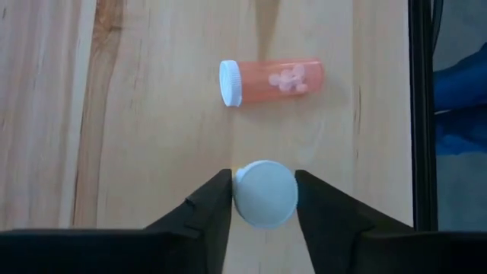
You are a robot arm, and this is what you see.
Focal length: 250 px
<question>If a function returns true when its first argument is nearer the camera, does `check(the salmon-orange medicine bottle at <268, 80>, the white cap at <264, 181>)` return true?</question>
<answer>no</answer>
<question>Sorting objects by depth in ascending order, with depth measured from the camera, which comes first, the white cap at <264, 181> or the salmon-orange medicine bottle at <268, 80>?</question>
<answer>the white cap</answer>
